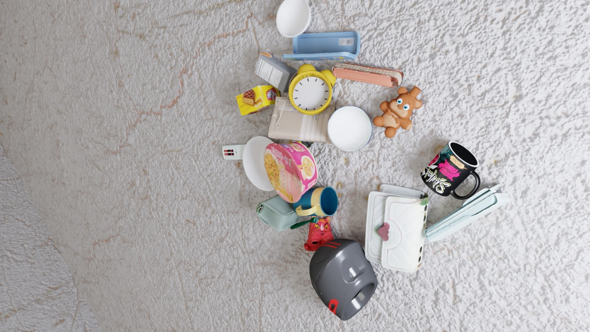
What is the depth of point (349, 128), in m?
1.066
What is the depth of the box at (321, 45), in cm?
110.2
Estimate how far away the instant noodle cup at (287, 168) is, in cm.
119.1
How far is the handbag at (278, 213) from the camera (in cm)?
128.0
